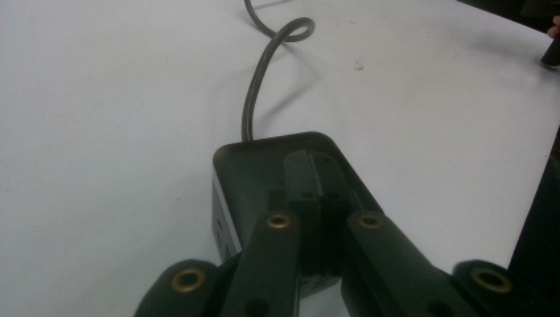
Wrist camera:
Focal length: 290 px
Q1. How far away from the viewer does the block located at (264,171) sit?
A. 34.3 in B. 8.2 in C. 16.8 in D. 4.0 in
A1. D.

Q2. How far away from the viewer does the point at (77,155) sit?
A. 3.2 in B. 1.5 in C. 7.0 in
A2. C.

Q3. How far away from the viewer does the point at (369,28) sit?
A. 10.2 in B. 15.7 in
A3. B.

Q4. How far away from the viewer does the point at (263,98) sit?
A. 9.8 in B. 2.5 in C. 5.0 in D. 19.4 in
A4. A.

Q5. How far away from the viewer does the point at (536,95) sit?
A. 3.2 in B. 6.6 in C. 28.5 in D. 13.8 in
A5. D.

